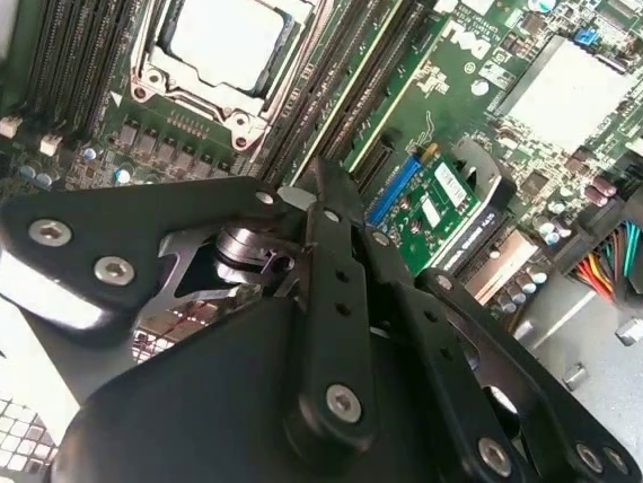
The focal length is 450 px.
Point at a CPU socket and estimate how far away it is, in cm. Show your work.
Position in the image: (236, 17)
Endpoints: (146, 11), (308, 59)
Apparent size = sqrt((308 - 146)^2 + (59 - 11)^2) = 169 px
Physical size: about 7.8 cm
Distance from the camera = focal length * physical size / apparent size = 450 * 7.8 / 169 = 20.8 cm
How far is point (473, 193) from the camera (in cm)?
18.0
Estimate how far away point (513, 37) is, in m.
0.210
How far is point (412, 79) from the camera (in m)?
0.220
